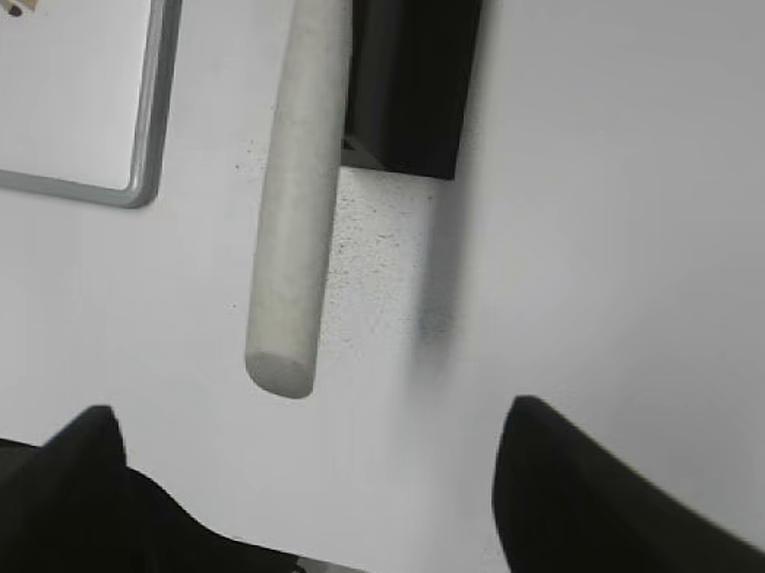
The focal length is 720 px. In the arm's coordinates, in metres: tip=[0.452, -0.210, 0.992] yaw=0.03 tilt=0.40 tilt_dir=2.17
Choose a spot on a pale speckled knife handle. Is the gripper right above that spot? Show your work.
Pale speckled knife handle: at (299, 195)
Where the gripper would land: (405, 324)
Error right in the picture ~ -0.017 m
Error up in the picture ~ 0.049 m
Picture right, in the arm's axes = (cos(yaw), sin(yaw)) = (cos(0.03), sin(0.03)) = (1.000, 0.030)
Picture up, in the arm's axes = (-sin(yaw), cos(yaw)) = (-0.030, 1.000)
Move = error right * picture right + error up * picture up = -0.017 * (1.000, 0.030) + 0.049 * (-0.030, 1.000) = (-0.018, 0.048) m
New position = tip + move = (0.452, -0.210) + (-0.018, 0.048) = (0.434, -0.162) m
Distance to move = sqrt((-0.018)**2 + 0.048**2) = 0.051 m
Lined up (within 0.02 m)? 0.051 >= 0.02, so no
